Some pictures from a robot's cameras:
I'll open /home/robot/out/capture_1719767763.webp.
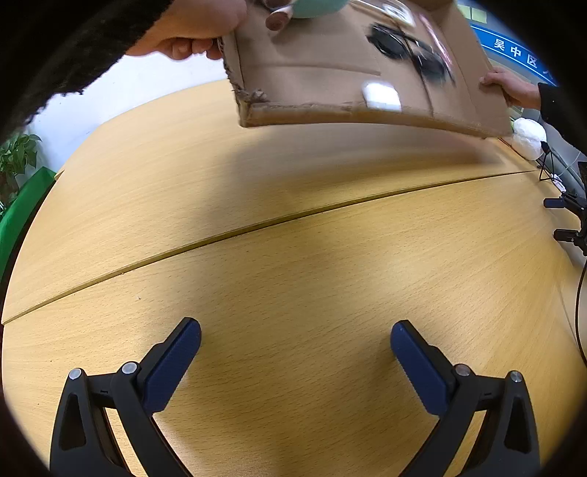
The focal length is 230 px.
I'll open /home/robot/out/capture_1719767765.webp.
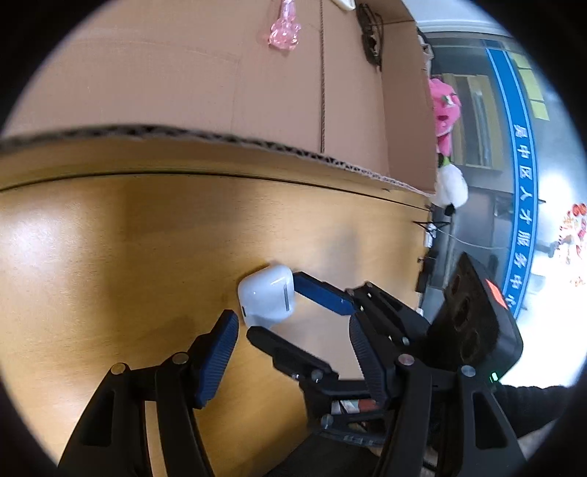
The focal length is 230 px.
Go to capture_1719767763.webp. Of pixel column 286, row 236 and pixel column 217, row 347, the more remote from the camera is pixel column 286, row 236.
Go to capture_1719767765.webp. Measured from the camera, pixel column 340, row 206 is 21.9 cm away.
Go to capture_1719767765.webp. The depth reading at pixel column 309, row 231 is 19.5 cm.
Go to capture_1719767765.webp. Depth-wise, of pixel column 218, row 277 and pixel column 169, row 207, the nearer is pixel column 169, row 207.
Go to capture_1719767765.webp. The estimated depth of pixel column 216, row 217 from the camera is 13.6 cm.
